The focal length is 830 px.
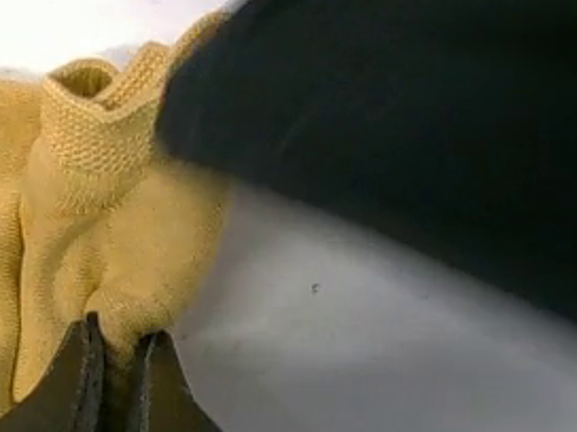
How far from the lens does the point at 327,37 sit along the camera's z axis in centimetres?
8.3

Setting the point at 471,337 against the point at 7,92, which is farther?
the point at 471,337

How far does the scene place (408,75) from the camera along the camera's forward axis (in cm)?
7.7

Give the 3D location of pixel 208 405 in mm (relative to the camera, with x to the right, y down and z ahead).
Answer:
(-16, 39, 167)

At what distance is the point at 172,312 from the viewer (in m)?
0.138

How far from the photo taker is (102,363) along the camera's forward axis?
0.391ft

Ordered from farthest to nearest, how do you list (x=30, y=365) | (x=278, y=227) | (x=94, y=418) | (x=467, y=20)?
(x=278, y=227) → (x=30, y=365) → (x=94, y=418) → (x=467, y=20)

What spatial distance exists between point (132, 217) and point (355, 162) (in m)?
0.067

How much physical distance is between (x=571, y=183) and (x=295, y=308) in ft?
0.357

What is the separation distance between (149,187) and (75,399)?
4.5 cm

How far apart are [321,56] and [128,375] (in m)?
0.058

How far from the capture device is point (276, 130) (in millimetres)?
86

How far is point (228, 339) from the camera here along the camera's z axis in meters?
0.168

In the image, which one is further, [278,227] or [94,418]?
[278,227]

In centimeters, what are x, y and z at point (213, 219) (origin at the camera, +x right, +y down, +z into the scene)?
(-1.3, 0.1, 14.1)

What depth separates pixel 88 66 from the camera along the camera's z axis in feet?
0.487

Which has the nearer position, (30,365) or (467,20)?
(467,20)

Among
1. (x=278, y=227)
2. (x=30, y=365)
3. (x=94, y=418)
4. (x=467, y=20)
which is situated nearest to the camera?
(x=467, y=20)

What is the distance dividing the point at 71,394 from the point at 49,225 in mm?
46

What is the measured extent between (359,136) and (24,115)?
9.1cm

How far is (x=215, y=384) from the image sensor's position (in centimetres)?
16.7

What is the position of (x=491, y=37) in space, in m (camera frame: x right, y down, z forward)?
(0.016, -0.015, 0.072)

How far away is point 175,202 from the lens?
13.7cm
